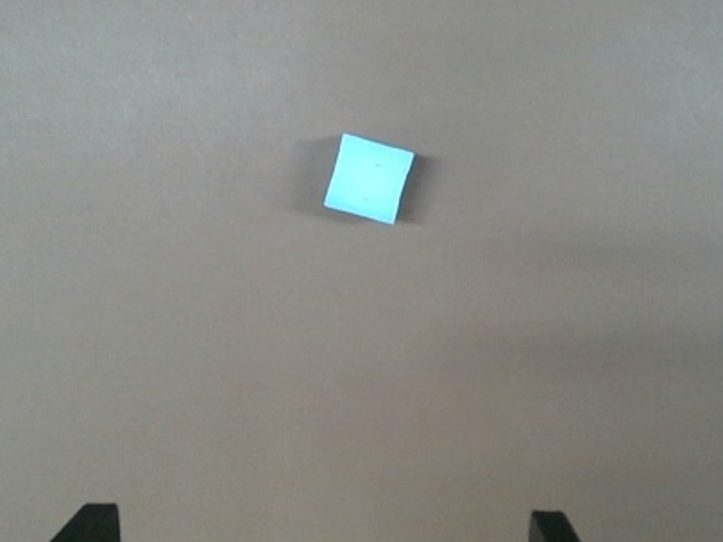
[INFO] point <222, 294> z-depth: 645 millimetres
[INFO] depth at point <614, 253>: 628 millimetres
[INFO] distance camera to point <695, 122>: 607 millimetres
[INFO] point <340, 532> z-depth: 680 millimetres
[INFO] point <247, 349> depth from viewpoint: 653 millimetres
